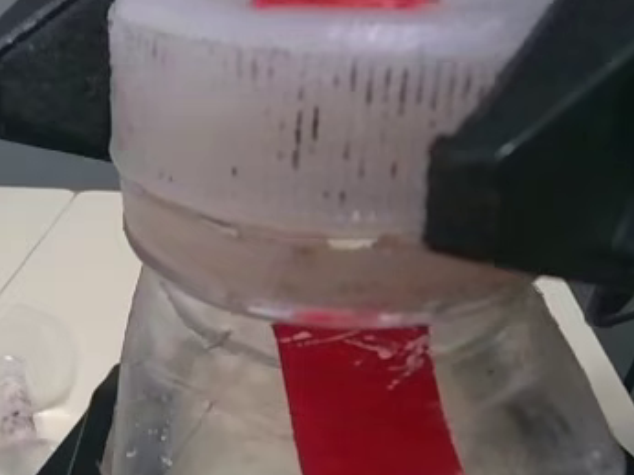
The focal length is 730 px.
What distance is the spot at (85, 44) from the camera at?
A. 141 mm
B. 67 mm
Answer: B. 67 mm
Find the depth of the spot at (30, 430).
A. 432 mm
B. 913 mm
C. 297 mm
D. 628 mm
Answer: C. 297 mm
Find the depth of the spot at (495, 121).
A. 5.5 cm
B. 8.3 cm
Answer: A. 5.5 cm
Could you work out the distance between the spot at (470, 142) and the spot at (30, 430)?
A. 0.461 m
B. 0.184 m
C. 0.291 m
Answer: C. 0.291 m
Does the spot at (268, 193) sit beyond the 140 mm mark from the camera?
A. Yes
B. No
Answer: B. No
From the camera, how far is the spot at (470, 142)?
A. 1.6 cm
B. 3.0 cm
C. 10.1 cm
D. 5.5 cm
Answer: D. 5.5 cm
